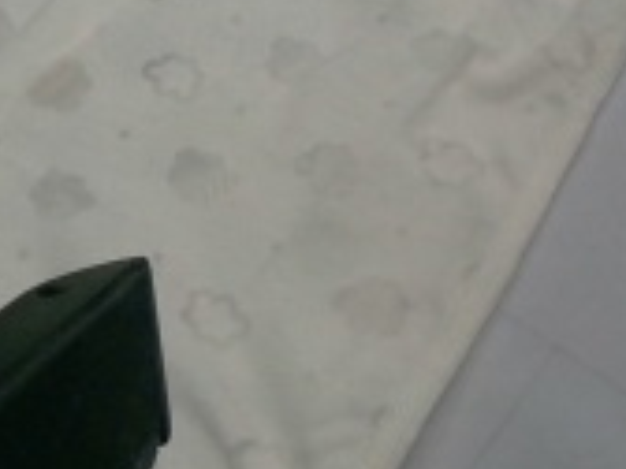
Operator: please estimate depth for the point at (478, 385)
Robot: 17.7 cm
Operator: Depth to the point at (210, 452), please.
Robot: 18.5 cm
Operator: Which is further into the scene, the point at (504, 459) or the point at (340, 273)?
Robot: The point at (340, 273)
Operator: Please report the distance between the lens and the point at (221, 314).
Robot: 19.9 cm
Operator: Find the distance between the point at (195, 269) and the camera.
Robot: 20.6 cm
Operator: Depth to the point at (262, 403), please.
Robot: 18.6 cm
